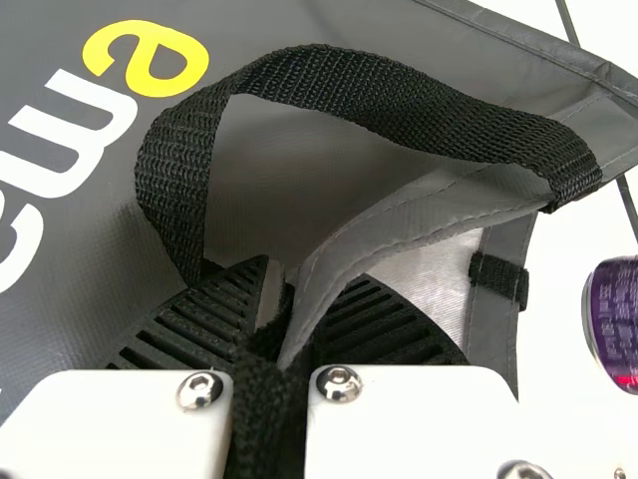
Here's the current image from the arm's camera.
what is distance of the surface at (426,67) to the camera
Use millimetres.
323 mm
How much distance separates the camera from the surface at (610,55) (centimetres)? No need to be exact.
49 cm
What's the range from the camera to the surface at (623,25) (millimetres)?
507 mm
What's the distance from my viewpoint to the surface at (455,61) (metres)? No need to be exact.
0.33 m
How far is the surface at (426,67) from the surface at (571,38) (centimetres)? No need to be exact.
29 cm
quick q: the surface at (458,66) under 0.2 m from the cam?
No
